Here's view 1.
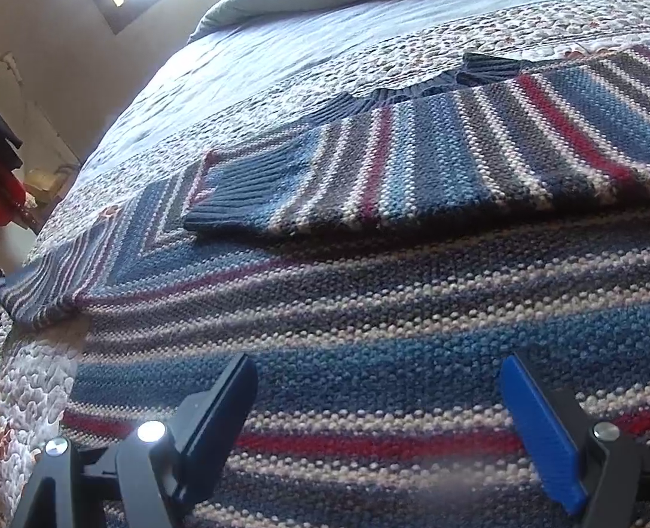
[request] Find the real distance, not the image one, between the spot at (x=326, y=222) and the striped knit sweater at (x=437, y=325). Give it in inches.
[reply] 3.2 in.
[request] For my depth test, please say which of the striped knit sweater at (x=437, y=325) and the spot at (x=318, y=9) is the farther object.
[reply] The spot at (x=318, y=9).
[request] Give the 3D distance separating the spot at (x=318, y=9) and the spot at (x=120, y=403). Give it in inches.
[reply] 37.1 in.
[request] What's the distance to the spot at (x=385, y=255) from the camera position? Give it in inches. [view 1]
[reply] 6.8 in.
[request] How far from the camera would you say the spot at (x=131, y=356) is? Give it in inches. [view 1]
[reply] 8.6 in.
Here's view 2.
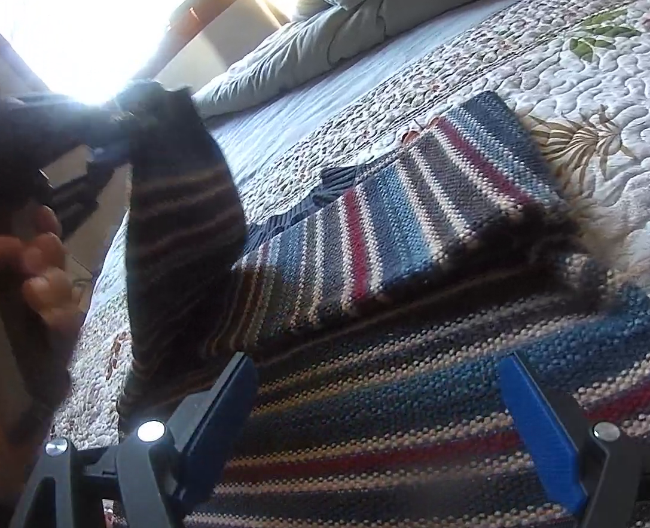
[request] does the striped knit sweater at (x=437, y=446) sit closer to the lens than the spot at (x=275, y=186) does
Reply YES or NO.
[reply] YES.
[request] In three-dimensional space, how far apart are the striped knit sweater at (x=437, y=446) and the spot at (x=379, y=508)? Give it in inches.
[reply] 1.8 in.
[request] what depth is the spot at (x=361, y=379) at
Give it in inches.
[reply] 8.2 in.
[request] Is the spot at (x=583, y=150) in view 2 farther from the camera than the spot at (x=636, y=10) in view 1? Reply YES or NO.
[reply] NO.
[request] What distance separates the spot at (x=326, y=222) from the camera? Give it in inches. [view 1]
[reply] 7.4 in.
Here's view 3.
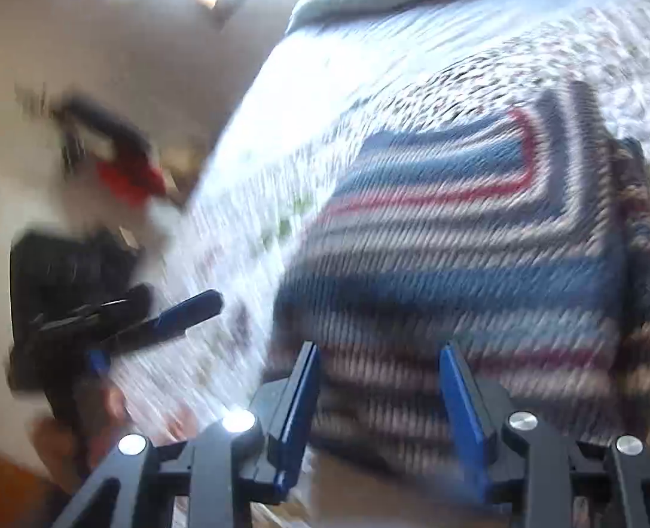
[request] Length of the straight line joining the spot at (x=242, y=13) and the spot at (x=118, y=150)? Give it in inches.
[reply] 44.0 in.
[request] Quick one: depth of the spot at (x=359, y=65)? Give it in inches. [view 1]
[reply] 16.0 in.
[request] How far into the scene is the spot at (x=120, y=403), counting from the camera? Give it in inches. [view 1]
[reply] 7.8 in.
